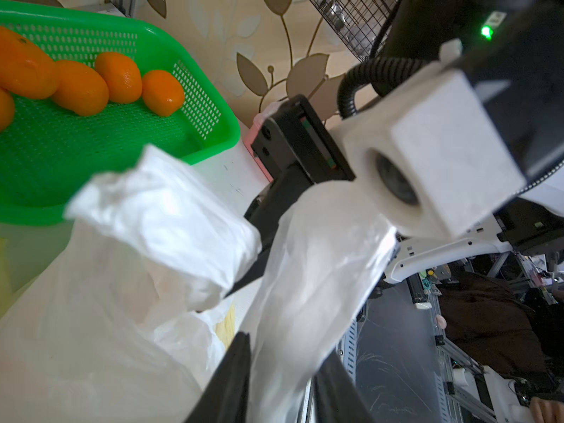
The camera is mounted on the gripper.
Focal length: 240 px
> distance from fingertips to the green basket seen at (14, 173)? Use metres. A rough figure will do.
0.41 metres.
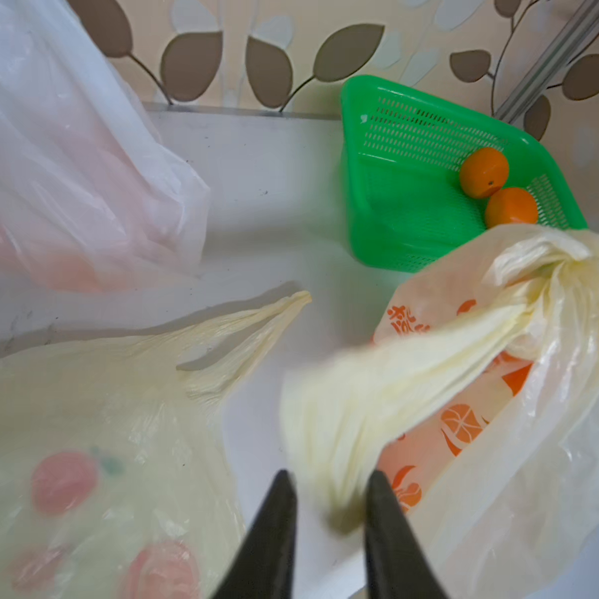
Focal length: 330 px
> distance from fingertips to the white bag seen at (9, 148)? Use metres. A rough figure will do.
0.28 metres.
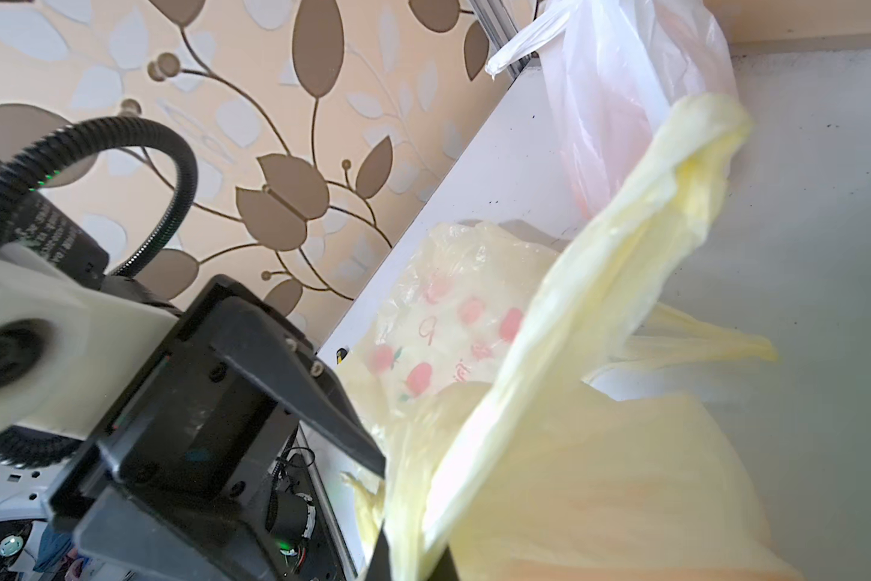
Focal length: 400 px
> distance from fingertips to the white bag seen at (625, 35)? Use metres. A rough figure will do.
0.38 metres.
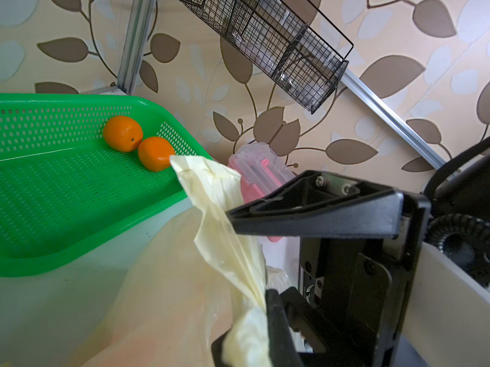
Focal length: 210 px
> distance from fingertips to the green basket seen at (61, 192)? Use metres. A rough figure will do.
0.44 metres.
